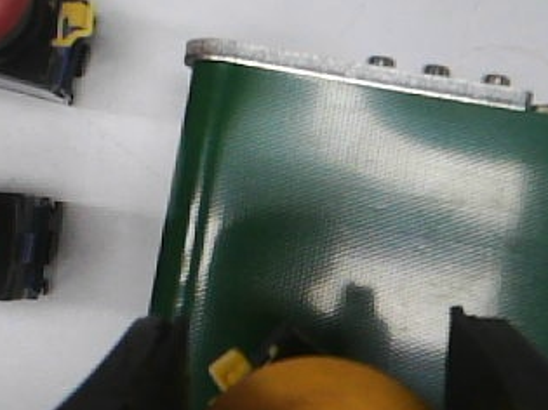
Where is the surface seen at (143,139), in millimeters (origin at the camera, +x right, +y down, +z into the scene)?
(-40, -20, 263)

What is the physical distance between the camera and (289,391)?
4.46 inches

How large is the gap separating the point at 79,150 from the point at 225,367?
4.16 inches

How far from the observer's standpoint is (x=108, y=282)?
10.23 inches

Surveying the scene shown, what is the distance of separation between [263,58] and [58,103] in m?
0.094

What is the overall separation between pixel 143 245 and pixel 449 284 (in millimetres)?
105

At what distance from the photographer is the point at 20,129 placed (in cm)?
26.3

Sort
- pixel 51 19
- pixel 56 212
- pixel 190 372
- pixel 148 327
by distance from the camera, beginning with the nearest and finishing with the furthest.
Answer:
pixel 148 327 < pixel 190 372 < pixel 51 19 < pixel 56 212

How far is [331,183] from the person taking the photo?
0.636ft

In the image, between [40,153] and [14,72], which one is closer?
[14,72]

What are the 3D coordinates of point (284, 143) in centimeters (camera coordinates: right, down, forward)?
(0.2, -1.4, 19.4)

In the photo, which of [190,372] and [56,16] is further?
[56,16]

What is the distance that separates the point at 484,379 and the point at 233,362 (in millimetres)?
82

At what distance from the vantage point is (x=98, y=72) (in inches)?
10.40

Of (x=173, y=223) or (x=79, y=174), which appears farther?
(x=79, y=174)

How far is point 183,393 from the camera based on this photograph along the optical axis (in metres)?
0.124

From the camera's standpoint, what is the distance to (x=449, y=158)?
0.637 feet

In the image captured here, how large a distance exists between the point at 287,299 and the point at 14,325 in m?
0.105

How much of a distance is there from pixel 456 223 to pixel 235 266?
5.1 cm

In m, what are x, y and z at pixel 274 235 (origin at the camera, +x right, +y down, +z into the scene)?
(0.000, 0.007, 0.193)

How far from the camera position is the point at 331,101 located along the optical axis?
0.638 feet

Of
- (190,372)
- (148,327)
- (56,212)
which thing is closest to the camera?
(148,327)

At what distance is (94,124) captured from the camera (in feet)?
0.864
